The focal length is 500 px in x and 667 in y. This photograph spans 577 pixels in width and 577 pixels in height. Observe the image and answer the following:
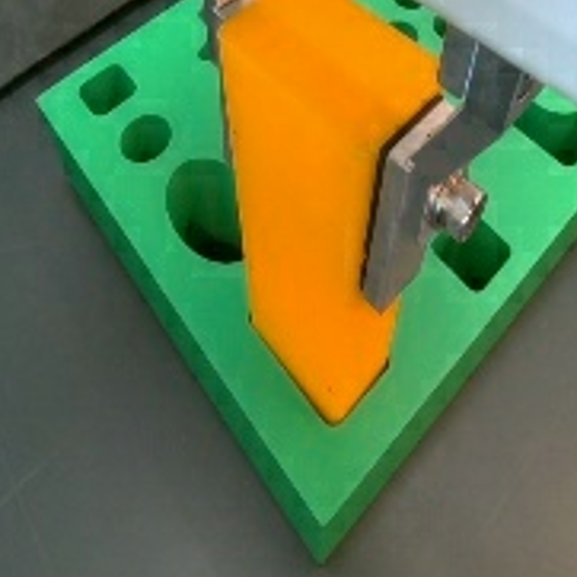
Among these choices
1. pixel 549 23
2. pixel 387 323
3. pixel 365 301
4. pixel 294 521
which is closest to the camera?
pixel 549 23

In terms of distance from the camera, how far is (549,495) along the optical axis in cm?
21.9

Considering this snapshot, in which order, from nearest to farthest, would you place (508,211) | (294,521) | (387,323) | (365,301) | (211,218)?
(365,301) < (387,323) < (294,521) < (508,211) < (211,218)

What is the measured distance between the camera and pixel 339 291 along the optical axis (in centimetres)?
14.0

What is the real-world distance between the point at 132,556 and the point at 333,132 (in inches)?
6.78

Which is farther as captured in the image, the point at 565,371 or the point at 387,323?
the point at 565,371

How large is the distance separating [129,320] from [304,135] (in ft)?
0.58

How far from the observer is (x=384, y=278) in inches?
5.06

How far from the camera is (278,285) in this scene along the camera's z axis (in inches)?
6.59

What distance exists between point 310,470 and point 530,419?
12.0cm

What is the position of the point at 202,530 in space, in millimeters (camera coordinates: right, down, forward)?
(-38, 81, 218)

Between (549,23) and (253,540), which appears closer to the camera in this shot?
(549,23)

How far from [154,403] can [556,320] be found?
0.21 meters

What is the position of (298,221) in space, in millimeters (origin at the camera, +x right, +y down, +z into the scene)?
(3, -14, 140)

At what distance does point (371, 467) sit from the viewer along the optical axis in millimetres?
179

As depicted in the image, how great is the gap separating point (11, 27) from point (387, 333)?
32.2cm

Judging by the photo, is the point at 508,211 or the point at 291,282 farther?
the point at 508,211

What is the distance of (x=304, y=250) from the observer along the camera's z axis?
14.5 centimetres

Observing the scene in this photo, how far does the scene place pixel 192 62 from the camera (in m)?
0.28

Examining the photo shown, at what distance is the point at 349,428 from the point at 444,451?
0.07 metres

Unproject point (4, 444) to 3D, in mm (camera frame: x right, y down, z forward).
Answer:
(-139, 57, 239)

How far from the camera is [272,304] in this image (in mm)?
178

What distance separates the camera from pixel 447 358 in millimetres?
196
